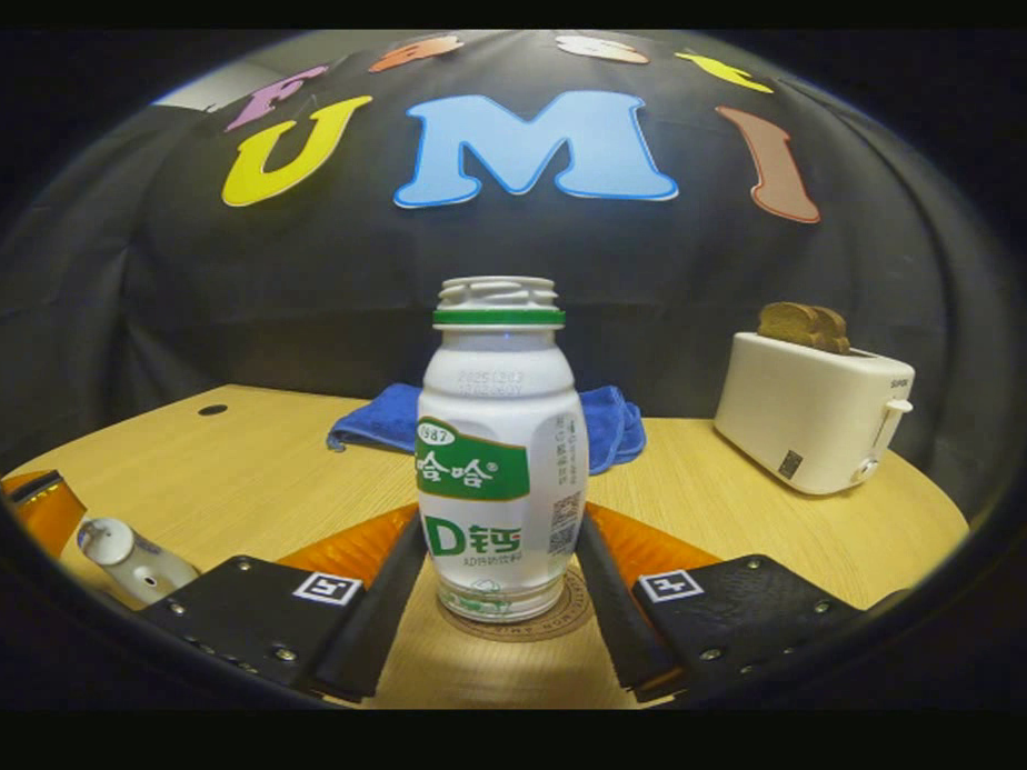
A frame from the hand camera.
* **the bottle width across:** 5.6 cm
